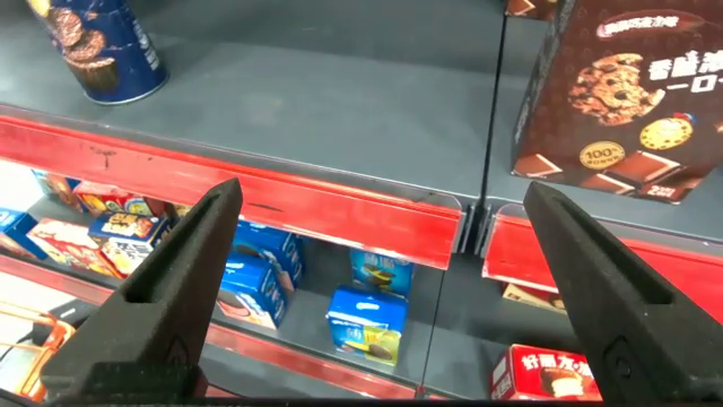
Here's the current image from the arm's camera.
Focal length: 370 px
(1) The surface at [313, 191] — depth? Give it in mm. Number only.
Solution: 236
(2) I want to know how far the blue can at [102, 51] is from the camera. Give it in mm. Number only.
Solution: 263
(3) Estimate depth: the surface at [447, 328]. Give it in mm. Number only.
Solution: 566
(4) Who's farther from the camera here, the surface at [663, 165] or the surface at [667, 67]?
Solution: surface at [663, 165]
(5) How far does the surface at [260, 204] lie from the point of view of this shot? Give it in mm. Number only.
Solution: 254
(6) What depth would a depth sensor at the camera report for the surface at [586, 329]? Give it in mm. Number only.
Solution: 91
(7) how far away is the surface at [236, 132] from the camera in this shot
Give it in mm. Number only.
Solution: 267
